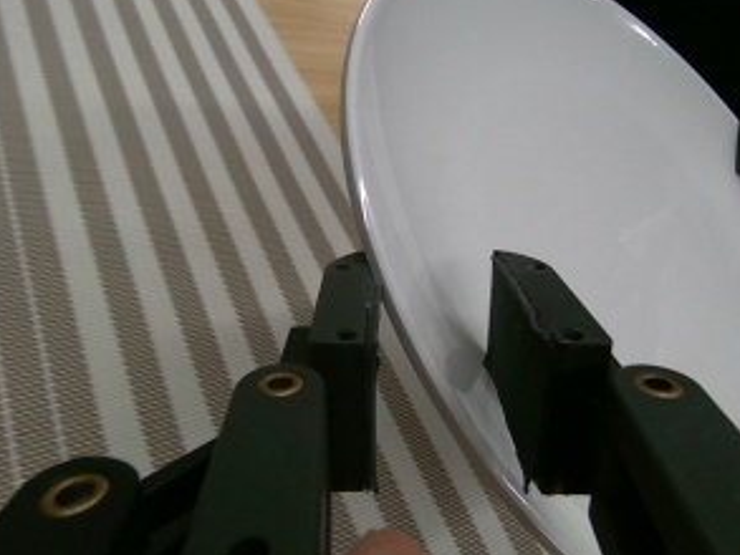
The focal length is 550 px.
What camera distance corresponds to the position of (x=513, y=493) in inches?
3.45

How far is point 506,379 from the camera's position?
0.299 feet

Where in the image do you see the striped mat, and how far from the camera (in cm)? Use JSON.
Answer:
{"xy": [41, 218], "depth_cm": 21.4}

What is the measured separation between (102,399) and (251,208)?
4.28 inches

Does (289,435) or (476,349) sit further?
(476,349)

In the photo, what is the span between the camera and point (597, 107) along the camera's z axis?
7.84 inches

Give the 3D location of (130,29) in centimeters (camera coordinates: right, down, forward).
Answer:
(-13.1, -13.6, 29.8)

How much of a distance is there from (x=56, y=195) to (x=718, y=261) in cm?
25.8

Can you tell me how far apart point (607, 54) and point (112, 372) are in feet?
0.71

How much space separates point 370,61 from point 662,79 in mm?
142

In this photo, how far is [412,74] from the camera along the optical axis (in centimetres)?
15.2

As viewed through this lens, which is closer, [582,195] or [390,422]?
[582,195]

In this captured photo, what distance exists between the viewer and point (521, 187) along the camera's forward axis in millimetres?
168

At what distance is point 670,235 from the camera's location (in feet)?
0.64

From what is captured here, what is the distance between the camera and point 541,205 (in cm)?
17.0

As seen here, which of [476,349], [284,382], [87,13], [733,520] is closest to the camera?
[733,520]

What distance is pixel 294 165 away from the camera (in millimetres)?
287

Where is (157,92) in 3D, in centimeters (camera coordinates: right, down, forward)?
(-10.8, -9.4, 27.8)
